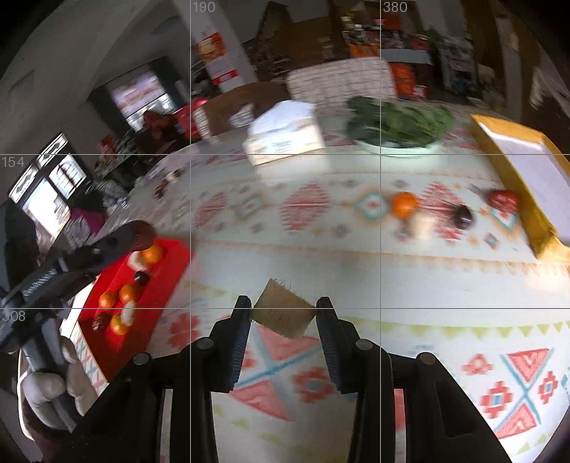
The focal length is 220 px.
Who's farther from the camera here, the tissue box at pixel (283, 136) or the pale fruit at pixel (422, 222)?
The tissue box.
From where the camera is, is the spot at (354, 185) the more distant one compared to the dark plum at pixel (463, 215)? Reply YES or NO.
YES.
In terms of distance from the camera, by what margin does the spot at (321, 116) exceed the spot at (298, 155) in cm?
10.6 cm.
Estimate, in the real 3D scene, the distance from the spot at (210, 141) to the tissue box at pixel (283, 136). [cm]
47.0 cm.
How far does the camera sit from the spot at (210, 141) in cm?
69.7 cm.
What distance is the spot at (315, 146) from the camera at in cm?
36.0 cm.
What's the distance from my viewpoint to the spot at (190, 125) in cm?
229.8 cm.
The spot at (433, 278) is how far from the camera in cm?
16.3 cm.
